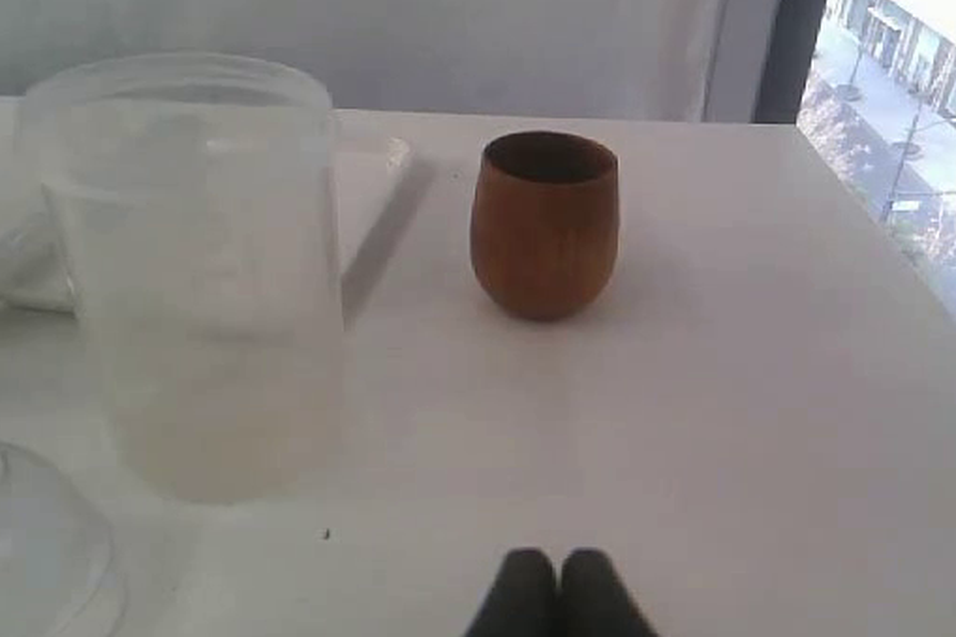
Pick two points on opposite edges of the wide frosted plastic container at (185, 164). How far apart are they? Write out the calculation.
Physical size: about 8.3 cm
Edge pixels: (72, 284), (336, 270)
Apparent size = sqrt((336 - 72)^2 + (284 - 270)^2) = 264 px
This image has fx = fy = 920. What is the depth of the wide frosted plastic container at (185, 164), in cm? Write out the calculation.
Depth = focal length * physical size / apparent size = 920 * 8.3 / 264 = 28.9 cm
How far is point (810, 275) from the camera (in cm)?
53.2
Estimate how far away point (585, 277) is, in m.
0.44
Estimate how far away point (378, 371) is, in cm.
42.1
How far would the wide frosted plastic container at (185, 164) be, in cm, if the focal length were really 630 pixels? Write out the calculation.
Depth = focal length * physical size / apparent size = 630 * 8.3 / 264 = 19.8 cm
